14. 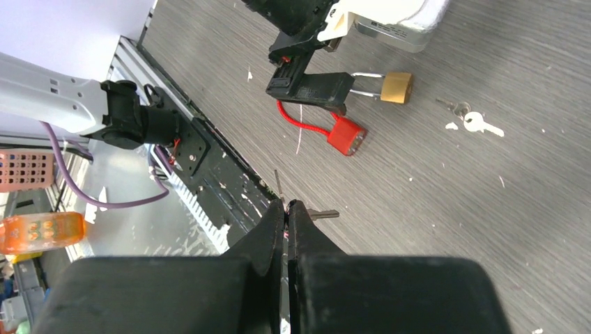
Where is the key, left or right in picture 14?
Right
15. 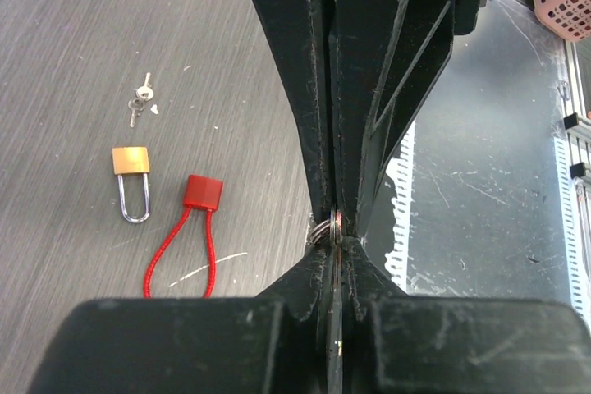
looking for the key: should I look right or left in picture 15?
Left
